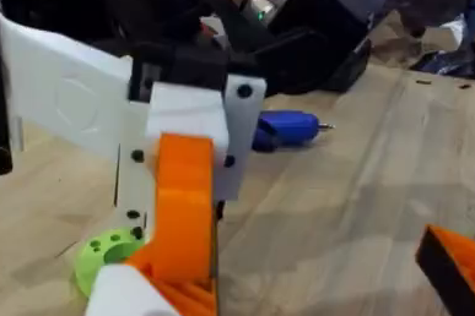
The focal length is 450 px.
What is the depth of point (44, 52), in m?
0.255
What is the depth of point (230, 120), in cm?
22.9
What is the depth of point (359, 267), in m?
0.425
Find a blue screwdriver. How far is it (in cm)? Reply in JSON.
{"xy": [287, 127], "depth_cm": 59.1}
